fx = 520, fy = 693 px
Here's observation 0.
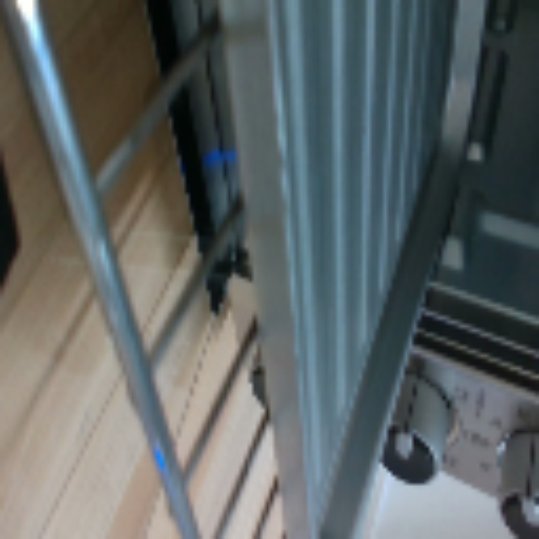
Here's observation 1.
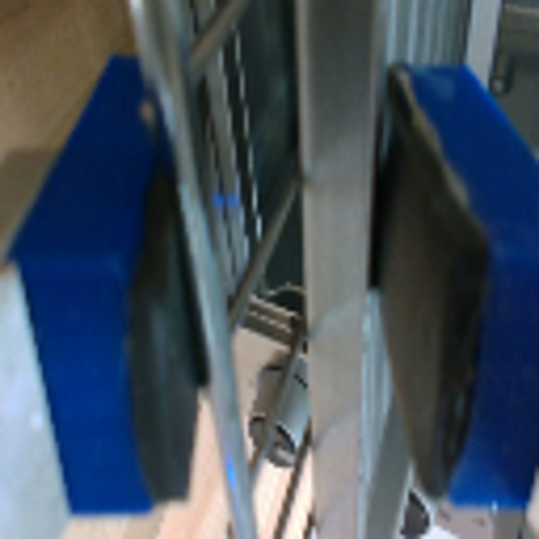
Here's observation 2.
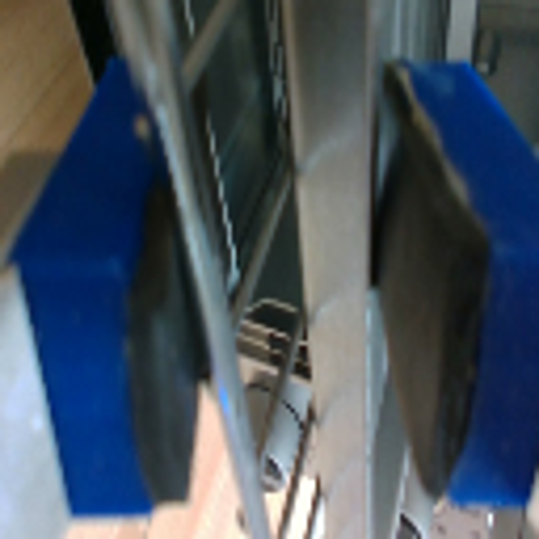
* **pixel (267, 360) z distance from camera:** 24 cm
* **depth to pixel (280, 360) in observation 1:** 26 cm
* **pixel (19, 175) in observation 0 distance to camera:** 15 cm
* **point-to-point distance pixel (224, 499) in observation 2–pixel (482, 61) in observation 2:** 27 cm
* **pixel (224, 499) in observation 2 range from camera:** 37 cm
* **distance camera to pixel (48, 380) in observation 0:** 18 cm
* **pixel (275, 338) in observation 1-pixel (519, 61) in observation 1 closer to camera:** Pixel (275, 338) in observation 1
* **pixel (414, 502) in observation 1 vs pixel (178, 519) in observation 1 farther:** Pixel (178, 519) in observation 1
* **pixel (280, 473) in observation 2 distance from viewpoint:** 24 cm
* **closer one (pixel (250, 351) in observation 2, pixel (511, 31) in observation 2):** Pixel (250, 351) in observation 2
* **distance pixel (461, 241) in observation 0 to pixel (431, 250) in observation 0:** 2 cm
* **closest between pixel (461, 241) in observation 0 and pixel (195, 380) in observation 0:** Pixel (461, 241) in observation 0
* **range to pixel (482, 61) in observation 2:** 31 cm
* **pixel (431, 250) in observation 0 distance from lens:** 22 cm
